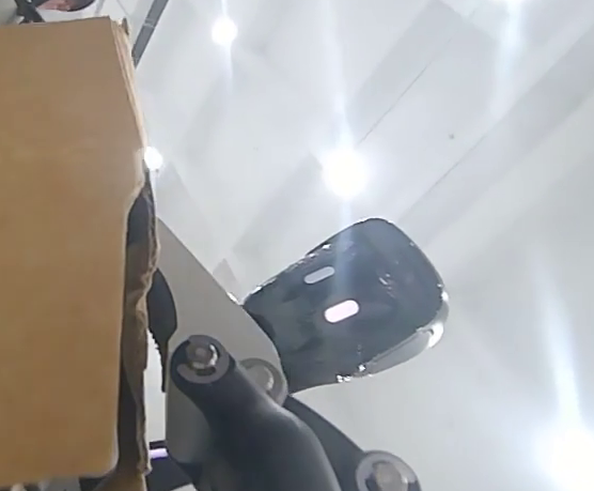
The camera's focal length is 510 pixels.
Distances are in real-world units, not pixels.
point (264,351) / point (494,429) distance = 4.25 m
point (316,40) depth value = 4.70 m
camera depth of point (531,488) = 3.76 m
